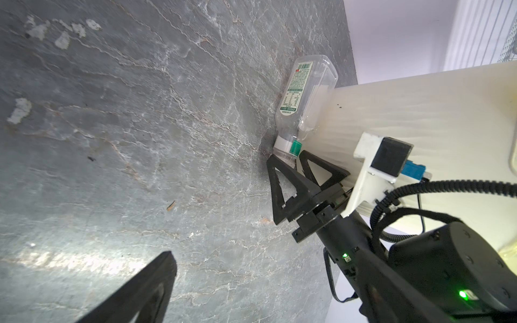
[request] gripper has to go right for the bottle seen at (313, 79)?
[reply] yep
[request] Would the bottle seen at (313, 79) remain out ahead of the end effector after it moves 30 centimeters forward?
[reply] nope
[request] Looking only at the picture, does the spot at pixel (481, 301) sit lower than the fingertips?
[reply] yep
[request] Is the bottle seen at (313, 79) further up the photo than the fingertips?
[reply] yep
